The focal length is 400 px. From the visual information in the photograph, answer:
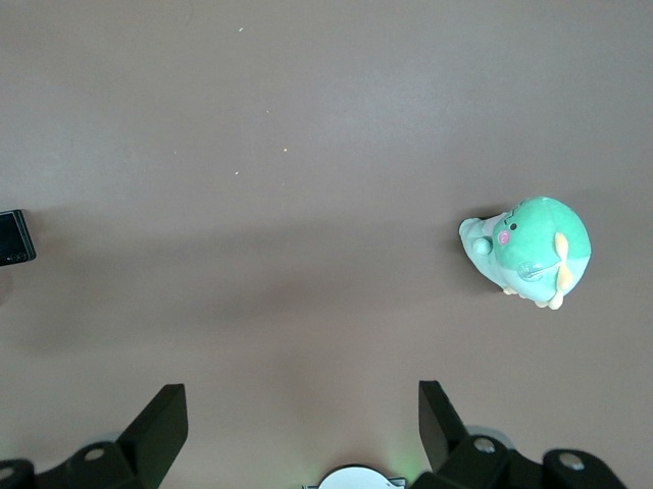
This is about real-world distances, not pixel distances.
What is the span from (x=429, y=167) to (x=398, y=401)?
0.398 metres

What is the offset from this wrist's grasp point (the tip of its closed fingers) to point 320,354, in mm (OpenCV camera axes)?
(-3, 122, 501)

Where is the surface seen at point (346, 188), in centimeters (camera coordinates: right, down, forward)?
(2.6, -8.7, 60.3)

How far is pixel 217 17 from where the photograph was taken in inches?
22.00

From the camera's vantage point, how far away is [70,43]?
1.884 feet

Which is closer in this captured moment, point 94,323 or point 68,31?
point 68,31

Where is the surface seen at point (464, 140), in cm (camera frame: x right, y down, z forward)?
(20.0, -15.7, 58.0)

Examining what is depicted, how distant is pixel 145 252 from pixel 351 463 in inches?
20.31

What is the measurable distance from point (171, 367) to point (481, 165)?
1.991 feet

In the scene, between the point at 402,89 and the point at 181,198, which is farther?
the point at 181,198

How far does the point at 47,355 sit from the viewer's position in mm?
687

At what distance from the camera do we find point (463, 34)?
54.9cm

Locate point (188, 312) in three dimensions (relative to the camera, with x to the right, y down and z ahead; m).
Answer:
(-0.236, 0.111, 0.659)

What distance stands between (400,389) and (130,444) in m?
0.616

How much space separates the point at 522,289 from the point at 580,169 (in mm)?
242

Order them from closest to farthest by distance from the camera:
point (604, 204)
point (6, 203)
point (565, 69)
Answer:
point (565, 69)
point (604, 204)
point (6, 203)

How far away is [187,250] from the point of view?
0.635 m

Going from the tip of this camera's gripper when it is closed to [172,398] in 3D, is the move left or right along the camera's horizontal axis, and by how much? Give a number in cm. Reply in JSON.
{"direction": "left", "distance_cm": 4.4}

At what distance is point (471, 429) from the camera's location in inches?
26.90

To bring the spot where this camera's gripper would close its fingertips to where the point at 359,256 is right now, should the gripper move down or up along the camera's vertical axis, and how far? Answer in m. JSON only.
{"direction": "up", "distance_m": 0.044}

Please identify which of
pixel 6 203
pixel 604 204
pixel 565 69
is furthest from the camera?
pixel 6 203

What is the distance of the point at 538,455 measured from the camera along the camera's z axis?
69.0 cm

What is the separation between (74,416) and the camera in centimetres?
71.2

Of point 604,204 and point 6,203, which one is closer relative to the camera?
point 604,204

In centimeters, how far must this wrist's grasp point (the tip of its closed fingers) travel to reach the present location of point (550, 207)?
39.8

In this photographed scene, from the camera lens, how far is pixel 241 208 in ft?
2.024

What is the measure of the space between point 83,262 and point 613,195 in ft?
2.762
